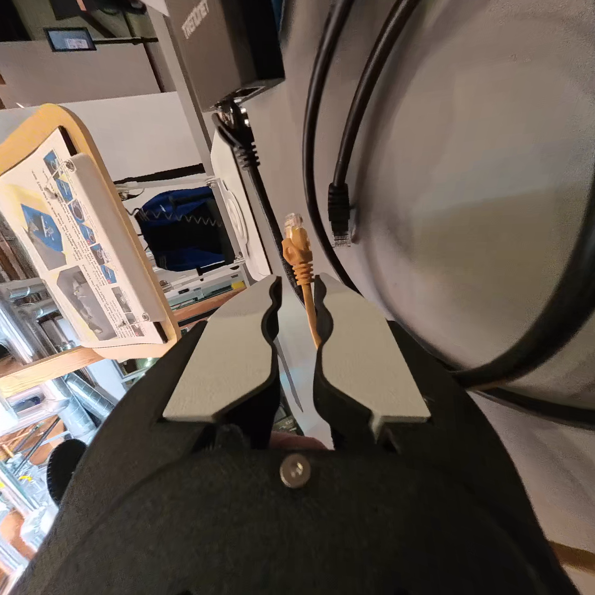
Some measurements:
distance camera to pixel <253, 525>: 4cm
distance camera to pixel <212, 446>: 6cm
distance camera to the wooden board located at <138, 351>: 41cm
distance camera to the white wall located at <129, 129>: 375cm
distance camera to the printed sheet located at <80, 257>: 37cm
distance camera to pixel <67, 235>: 36cm
